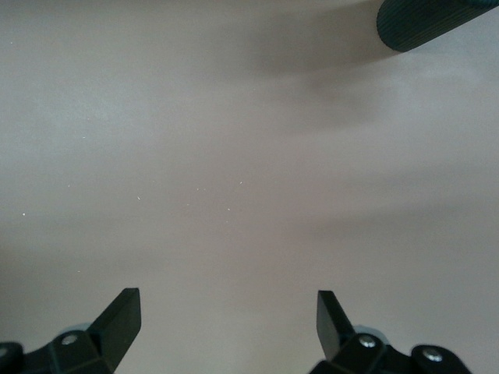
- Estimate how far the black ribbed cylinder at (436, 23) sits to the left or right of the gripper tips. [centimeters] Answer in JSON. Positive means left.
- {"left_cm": -25.3}
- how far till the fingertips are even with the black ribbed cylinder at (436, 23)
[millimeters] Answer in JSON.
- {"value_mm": 251}
